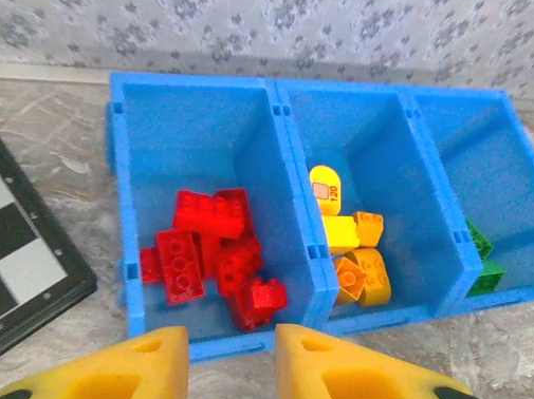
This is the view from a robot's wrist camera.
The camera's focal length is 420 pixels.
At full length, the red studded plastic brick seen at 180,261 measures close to 6.6 centimeters.
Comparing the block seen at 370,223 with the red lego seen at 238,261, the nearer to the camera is the red lego.
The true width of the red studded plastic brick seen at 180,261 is 3.3 centimeters.
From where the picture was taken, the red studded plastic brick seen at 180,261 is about 37.4 centimeters away.
